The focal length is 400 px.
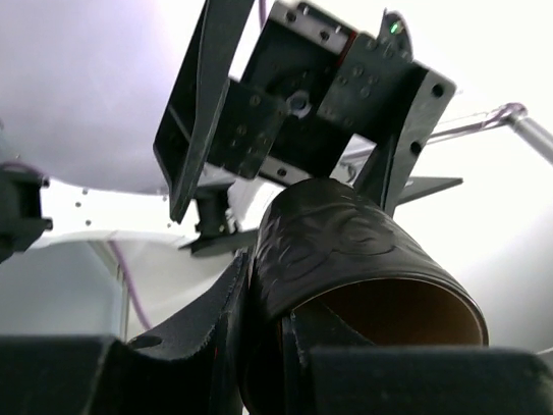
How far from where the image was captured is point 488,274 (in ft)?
4.689

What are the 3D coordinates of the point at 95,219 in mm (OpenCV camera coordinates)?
(-197, 14, 435)

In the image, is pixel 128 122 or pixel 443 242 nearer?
pixel 128 122

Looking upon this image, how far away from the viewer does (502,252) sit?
52.78 inches

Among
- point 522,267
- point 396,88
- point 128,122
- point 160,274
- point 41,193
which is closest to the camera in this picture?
point 396,88

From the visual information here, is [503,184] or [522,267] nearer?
[503,184]

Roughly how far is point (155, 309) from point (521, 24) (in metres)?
1.094

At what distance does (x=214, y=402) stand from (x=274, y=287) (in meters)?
0.041

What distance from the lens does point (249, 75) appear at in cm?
22.5

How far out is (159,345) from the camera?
70mm

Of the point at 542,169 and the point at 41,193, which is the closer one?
the point at 41,193

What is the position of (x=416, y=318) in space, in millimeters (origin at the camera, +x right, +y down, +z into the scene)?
(49, 39, 139)

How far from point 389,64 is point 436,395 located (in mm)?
211

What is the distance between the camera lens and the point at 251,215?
1.708 feet

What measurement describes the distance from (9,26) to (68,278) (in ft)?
1.354

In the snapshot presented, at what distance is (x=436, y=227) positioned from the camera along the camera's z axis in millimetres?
1163

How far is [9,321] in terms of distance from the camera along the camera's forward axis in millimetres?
536

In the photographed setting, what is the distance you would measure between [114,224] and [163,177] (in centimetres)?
33.6

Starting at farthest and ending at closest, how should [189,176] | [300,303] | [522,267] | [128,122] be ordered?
[522,267], [128,122], [189,176], [300,303]

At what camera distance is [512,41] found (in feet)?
2.475

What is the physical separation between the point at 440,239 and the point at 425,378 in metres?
1.278

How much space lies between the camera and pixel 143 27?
581 mm

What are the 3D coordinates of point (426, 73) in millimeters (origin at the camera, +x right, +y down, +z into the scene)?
(78, -69, 207)
